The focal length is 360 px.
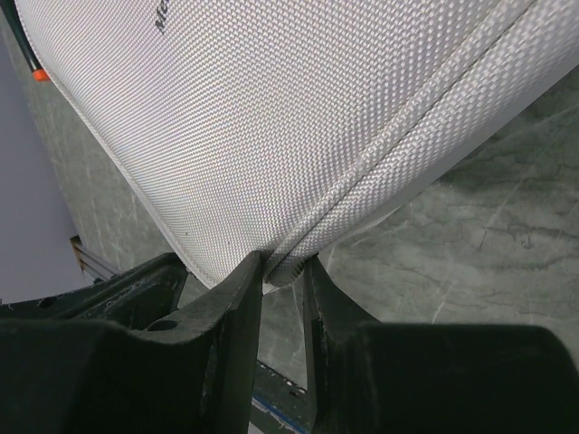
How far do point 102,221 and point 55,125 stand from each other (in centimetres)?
16.4

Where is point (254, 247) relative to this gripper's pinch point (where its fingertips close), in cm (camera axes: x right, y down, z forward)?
(-1.2, -0.5, -0.2)

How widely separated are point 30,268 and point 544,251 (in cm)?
81.6

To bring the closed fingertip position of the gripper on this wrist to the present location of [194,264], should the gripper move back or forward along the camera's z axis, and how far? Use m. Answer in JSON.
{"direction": "forward", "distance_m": 0.033}

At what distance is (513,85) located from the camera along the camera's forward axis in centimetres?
8.3

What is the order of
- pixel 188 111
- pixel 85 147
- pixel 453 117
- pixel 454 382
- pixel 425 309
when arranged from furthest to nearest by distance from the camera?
pixel 85 147, pixel 425 309, pixel 188 111, pixel 453 117, pixel 454 382

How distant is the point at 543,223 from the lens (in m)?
0.152

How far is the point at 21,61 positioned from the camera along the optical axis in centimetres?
55.0

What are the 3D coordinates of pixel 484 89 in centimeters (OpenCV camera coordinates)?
(4.5, -3.0, 8.4)

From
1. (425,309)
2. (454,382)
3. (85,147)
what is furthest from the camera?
(85,147)

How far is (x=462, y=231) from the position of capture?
17.7 centimetres

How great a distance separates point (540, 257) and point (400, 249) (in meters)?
0.069

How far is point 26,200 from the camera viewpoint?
64.8cm

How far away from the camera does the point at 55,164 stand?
24.56 inches

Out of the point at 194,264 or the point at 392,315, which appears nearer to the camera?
the point at 194,264

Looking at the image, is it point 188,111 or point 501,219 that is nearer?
point 188,111

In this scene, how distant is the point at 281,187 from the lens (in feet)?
0.405

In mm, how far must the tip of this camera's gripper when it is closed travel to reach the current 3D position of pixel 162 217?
73

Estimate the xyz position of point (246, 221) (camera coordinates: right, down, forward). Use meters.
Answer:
(-0.020, 0.002, 0.142)

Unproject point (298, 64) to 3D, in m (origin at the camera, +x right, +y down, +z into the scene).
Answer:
(0.001, -0.043, 0.101)

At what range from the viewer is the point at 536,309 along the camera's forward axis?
16.7 centimetres

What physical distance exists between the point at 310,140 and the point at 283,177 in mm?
18

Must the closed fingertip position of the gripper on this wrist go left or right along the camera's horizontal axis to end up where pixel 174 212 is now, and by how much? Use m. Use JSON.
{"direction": "left", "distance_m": 0.053}

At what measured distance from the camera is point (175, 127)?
139 mm

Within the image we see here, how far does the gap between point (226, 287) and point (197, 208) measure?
2.49 inches

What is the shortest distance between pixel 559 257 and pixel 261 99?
5.59 inches
